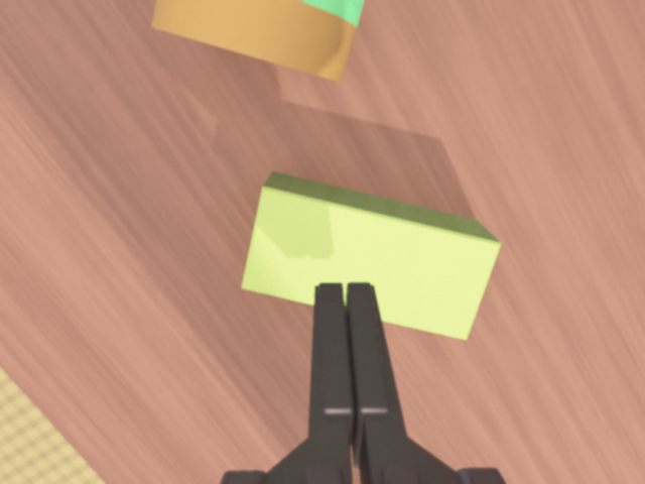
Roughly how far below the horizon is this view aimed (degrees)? around 73 degrees
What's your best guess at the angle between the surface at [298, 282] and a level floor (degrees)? around 0 degrees
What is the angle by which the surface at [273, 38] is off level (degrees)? around 17 degrees
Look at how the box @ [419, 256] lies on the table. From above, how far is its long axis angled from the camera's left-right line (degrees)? around 14 degrees
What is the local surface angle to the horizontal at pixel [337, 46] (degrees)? around 61 degrees
